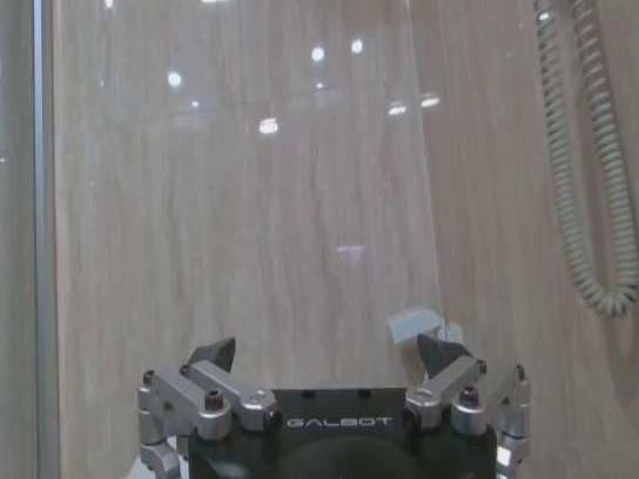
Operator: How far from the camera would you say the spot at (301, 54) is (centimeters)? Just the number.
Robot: 105.5
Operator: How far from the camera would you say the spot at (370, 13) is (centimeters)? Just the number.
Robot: 105.1
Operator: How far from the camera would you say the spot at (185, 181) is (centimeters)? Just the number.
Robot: 103.5
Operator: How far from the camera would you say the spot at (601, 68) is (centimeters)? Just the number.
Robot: 31.5
